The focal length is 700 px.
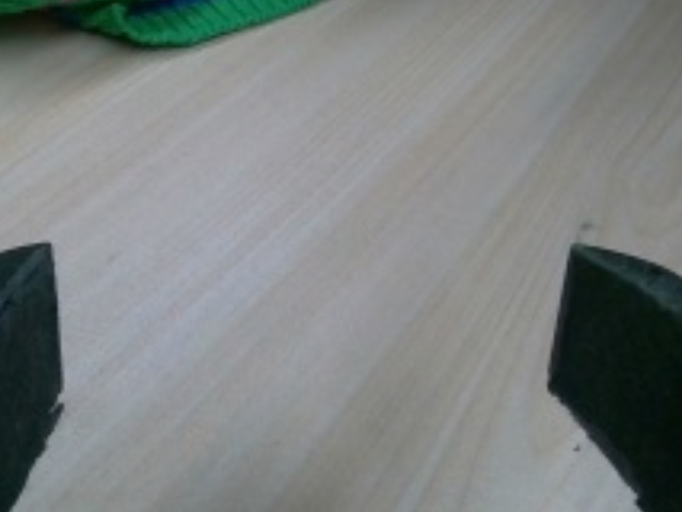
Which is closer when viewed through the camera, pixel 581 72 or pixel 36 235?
pixel 36 235

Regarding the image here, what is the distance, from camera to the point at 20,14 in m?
0.20

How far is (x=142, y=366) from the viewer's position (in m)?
0.15

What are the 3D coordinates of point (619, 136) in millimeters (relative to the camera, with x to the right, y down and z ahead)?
(88, -39, 235)

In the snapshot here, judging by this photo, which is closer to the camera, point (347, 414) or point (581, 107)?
point (347, 414)

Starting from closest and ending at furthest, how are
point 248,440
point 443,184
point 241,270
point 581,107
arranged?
point 248,440, point 241,270, point 443,184, point 581,107

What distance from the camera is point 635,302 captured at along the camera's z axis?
8.2cm

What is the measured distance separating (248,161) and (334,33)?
6.8 centimetres

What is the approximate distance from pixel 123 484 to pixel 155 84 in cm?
11.8

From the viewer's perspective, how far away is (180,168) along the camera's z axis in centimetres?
18.6

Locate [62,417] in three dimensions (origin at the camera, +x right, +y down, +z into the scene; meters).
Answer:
(-0.058, 0.034, 0.139)

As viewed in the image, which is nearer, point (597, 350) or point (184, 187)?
point (597, 350)

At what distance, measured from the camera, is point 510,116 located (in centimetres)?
22.9

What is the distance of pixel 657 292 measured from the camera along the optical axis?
8.1cm

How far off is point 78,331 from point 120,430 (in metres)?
0.03

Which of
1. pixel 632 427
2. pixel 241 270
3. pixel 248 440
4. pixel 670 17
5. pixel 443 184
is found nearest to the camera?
pixel 632 427

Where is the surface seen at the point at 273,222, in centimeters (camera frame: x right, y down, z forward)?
(-1.8, -0.9, 18.2)

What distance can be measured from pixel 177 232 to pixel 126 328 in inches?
1.19

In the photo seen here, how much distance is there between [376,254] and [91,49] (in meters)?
0.11

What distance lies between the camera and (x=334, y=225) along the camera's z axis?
0.19 meters

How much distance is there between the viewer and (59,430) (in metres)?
0.14

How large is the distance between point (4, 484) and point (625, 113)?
0.22 meters

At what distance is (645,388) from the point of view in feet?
0.27
